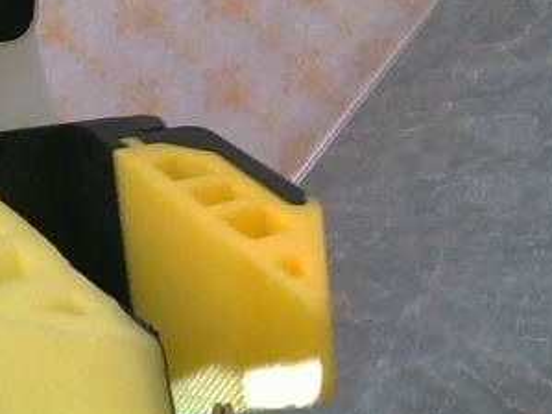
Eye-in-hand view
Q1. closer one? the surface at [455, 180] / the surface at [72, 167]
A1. surface at [72, 167]

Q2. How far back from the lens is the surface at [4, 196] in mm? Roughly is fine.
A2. 145

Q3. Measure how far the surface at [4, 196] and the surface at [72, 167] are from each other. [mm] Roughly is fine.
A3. 16

